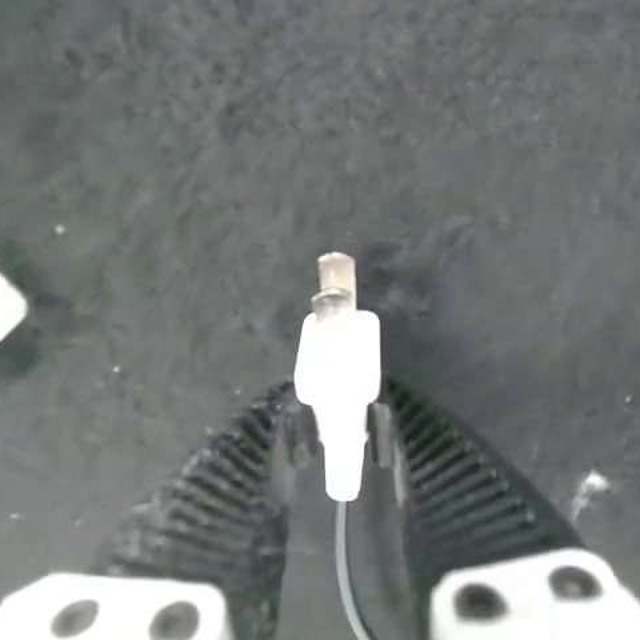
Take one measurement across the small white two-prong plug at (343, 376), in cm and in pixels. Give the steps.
Physical span ≈ 1.6 cm
Endpoints: (294, 376), (380, 376)
Span in pixels = 380 − 294 = 86 px
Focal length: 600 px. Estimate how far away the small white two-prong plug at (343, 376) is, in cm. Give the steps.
Distance = focal length × physical span ÷ span in pixels = 600 × 1.6 ÷ 86 = 11.2 cm
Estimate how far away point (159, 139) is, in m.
0.113
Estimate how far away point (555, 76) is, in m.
0.106
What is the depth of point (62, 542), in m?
0.161
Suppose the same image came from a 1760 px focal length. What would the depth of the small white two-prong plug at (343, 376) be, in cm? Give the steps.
Distance = focal length × physical span ÷ span in pixels = 1760 × 1.6 ÷ 86 = 32.7 cm
